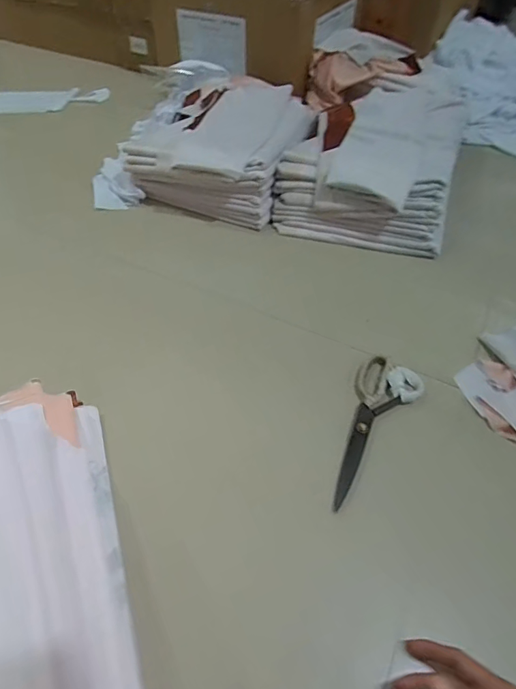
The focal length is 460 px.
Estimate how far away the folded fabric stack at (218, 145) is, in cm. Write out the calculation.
Endpoints: (121, 147), (270, 216)
Physical size ≈ 34.9 cm
Size in pixels = √((270 − 121)² + (216 − 147)²) = 164 px
Distance = focal length × physical size ÷ size in pixels = 460 × 34.9 ÷ 164 = 97.9 cm
